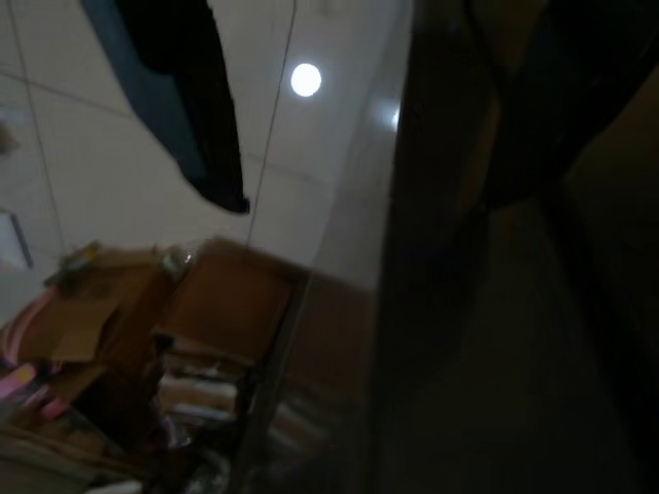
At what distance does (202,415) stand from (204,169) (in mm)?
936

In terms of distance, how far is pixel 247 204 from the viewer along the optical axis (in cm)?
10.4

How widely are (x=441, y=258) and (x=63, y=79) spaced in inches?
40.27

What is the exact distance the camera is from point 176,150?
3.07 inches

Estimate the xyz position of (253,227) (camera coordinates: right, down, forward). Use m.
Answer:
(-0.187, -0.035, 1.029)

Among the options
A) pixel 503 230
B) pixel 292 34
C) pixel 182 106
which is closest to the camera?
pixel 182 106

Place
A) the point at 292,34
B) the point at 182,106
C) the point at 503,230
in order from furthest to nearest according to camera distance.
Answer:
1. the point at 292,34
2. the point at 503,230
3. the point at 182,106

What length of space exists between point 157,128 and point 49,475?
1096 mm

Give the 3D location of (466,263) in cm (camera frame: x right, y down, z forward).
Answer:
(3.0, 0.5, 9.2)

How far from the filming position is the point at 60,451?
0.88 metres

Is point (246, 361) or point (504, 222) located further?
point (246, 361)

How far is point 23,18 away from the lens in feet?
2.71

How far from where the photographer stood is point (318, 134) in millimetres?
866

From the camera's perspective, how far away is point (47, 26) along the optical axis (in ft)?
2.72

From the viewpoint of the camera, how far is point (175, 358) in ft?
2.94

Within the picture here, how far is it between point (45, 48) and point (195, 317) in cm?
62.4

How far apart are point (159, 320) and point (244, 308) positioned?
0.617 ft

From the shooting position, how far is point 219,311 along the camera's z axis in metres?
0.91

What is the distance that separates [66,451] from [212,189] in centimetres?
106.0

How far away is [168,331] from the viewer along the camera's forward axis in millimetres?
886

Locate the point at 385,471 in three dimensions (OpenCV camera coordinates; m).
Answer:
(0.010, 0.041, 0.075)

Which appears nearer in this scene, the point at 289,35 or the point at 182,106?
the point at 182,106

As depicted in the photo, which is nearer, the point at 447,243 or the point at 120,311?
the point at 447,243
